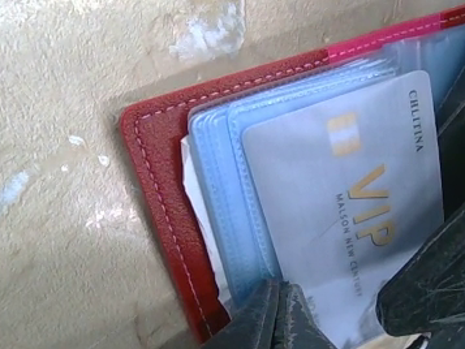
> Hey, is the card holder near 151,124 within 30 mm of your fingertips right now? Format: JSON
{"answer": false}
